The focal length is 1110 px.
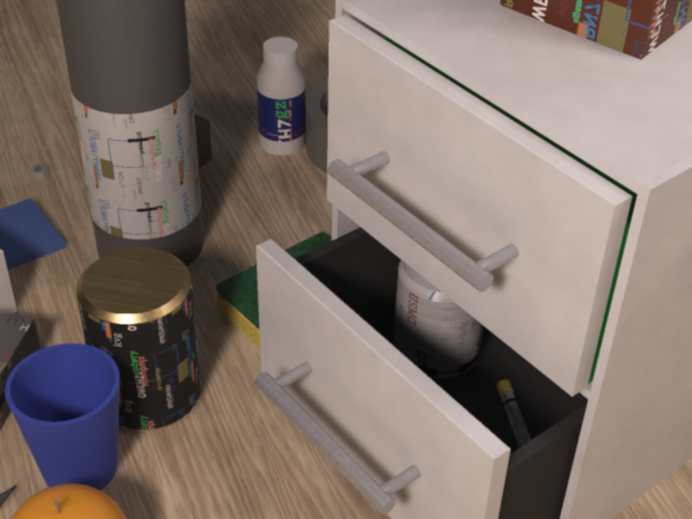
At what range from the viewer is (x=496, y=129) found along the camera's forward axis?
22.13 inches

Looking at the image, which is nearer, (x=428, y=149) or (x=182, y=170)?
(x=428, y=149)

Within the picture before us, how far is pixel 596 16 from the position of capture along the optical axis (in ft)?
1.980

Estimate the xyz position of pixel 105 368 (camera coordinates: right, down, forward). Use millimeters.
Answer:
(-154, 70, 713)

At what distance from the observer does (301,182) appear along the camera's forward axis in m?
0.991

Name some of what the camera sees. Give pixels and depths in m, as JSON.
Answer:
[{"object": "nut", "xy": [39, 171], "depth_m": 0.983}, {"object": "cup", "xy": [65, 397], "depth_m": 0.735}]

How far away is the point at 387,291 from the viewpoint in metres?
0.812

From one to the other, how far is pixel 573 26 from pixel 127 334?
32.9 centimetres

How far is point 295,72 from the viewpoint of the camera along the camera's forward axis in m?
0.977

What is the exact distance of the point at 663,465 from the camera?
0.731 meters

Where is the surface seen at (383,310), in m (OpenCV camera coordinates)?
(0.028, 0.037, 0.821)

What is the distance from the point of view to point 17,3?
1232mm

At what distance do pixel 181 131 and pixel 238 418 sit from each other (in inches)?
8.50

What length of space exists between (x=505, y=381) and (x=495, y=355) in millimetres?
37

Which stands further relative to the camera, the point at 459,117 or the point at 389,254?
the point at 389,254

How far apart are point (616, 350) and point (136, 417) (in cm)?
33.7

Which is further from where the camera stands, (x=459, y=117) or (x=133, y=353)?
(x=133, y=353)

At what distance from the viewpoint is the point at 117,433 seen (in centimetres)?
71.7
